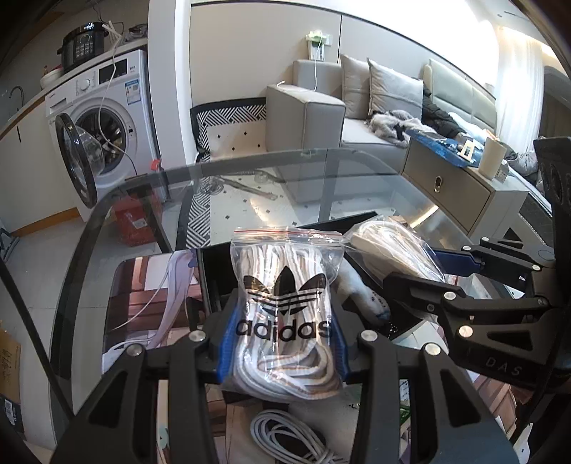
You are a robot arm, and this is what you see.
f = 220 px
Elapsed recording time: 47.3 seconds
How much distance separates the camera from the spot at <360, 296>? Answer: 0.183 m
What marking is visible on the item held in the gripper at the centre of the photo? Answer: It bears a black three-part leaf logo crossed by stripes, with the word "adidas" beneath it.
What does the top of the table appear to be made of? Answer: Clear glass
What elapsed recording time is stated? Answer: 47.3 seconds
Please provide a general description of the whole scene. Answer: A black gripper holds a transparent bag above a table in a home interior, while a second black gripper on the right holds another clear package. A black open container and some cables are also near the table. A front-loading washing machine stands in the left background, and a sofa with cushions is in the right background.
